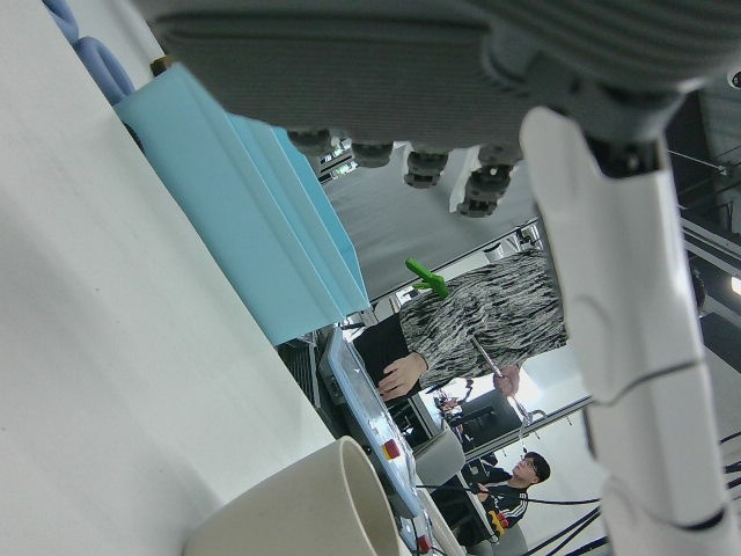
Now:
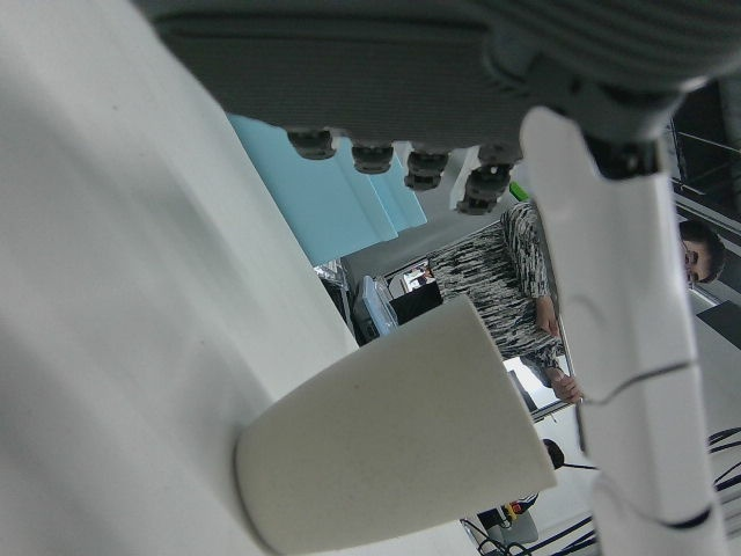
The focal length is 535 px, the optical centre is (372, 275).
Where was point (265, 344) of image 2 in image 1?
[216, 449]
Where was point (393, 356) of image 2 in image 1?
[284, 492]
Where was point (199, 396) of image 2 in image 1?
[156, 516]
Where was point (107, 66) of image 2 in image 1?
[92, 254]
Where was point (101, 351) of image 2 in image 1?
[86, 506]
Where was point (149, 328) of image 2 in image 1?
[120, 474]
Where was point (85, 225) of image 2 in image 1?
[76, 411]
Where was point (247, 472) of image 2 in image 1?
out of view
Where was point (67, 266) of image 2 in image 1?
[65, 451]
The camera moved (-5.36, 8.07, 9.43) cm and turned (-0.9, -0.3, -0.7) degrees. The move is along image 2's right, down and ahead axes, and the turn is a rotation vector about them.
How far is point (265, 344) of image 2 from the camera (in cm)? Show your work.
Same point in image 1: (216, 449)
Lens distortion: small
Corrected for the turn = (216, 449) rotated by (0.9, 0.3, 0.7) degrees = (218, 438)
Shift in y = 438 - 344 = 94 px
Pixels from centre = 438 - 275 = 163 px
Depth = (focal length × move down - pixels from centre × move ahead) / shift = (535 × 8.07 - 163 × 9.43) / 94 = (4317.45 - 1537.09) / 94 = 2780.36 / 94 = 29.6 cm
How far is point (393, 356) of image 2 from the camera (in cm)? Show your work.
Same point in image 1: (284, 492)
Lens distortion: small
Corrected for the turn = (284, 492) rotated by (0.9, 0.3, 0.7) degrees = (285, 481)
Shift in y = 481 - 356 = 125 px
Pixels from centre = 481 - 275 = 206 px
Depth = (focal length × move down - pixels from centre × move ahead) / shift = (535 × 8.07 - 206 × 9.43) / 125 = (4317.45 - 1942.58) / 125 = 2374.87 / 125 = 19.0 cm
